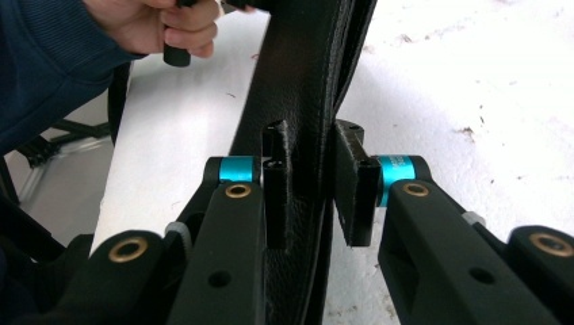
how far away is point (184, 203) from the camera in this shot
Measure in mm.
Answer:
203mm
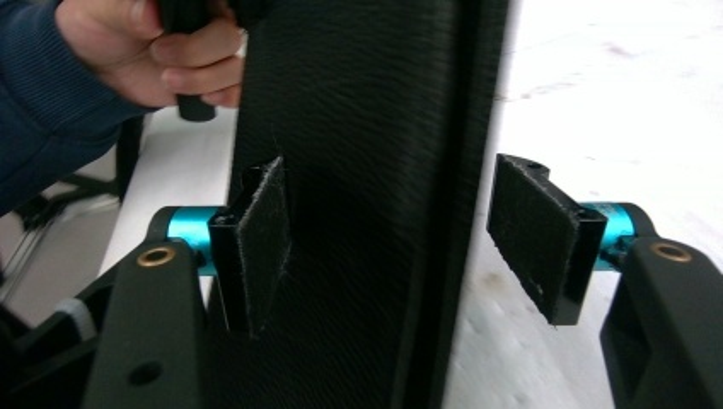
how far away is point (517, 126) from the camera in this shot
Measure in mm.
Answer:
236mm
